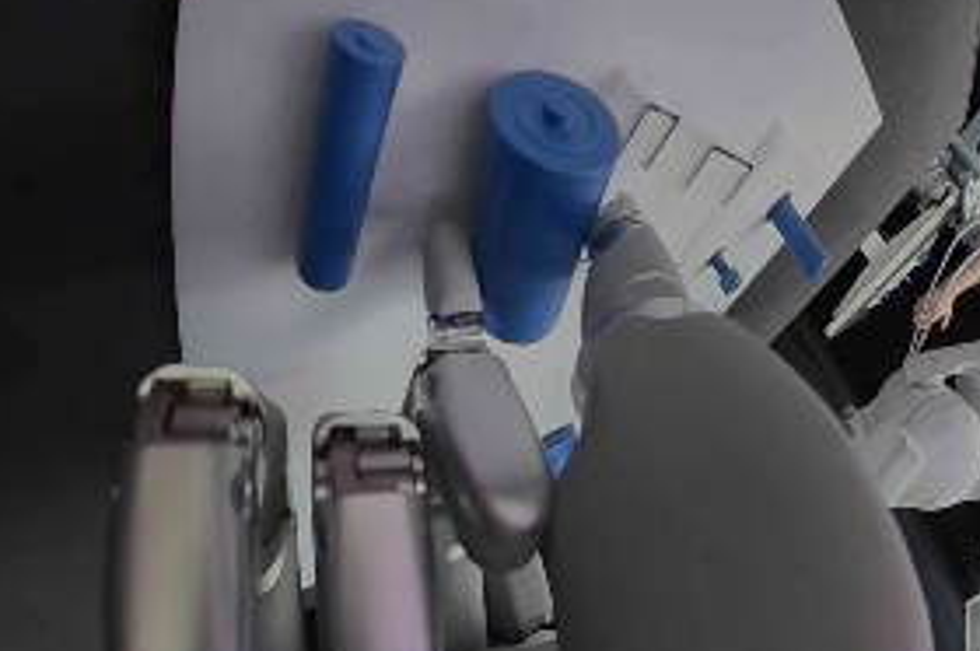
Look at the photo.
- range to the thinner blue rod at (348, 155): 0.082 m
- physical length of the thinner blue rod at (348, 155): 0.048 m
